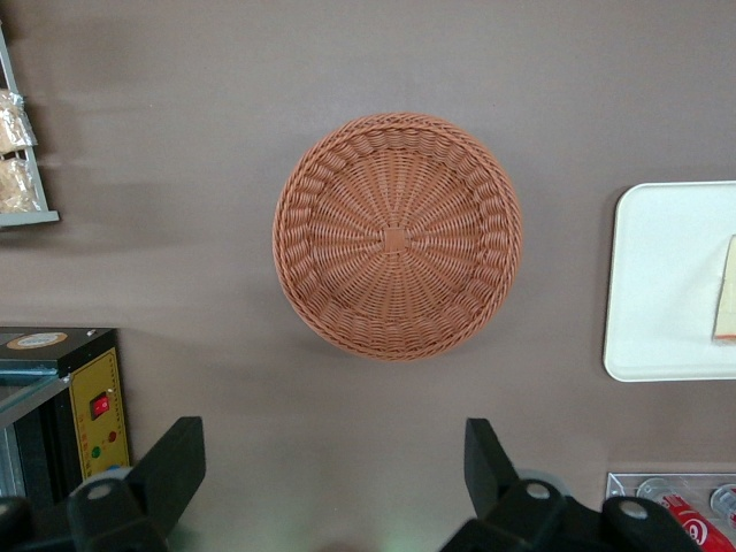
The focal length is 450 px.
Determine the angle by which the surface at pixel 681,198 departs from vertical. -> Around 89 degrees.
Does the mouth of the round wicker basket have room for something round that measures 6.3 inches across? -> Yes.
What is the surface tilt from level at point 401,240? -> Around 1 degree.
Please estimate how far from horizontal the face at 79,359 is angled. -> Around 89 degrees.
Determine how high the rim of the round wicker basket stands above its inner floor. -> Around 1.8 inches.
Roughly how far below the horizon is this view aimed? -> Around 79 degrees.
